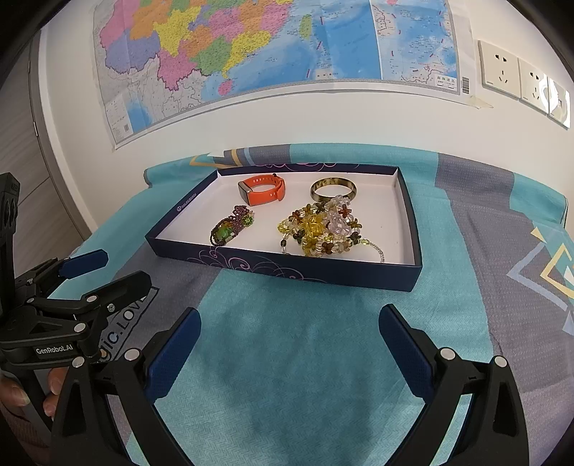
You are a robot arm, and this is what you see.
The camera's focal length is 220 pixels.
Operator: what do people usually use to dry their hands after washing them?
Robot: A towel
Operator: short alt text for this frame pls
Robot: Gripper facing a tray of bracelets and beads
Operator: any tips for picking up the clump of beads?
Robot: Grip it gently around the middle and lift slowly so the strands don't snag or break.
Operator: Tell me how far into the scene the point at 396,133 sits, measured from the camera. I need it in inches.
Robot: 11.4 inches
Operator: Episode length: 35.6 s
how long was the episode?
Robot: 35.6 s
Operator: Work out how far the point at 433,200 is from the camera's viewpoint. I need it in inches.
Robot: 9.3 inches
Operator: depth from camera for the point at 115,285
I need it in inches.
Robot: 4.0 inches
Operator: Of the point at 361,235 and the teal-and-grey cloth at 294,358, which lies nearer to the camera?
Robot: the teal-and-grey cloth at 294,358
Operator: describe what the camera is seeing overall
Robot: A black gripper reaches over a teal and grey patterned cloth toward a shallow dark tray with a white inside. The tray holds a few bracelets, an orange wristband and a cluster of beads. A colourful map hangs on the white wall behind, with outlets or switches to the right.
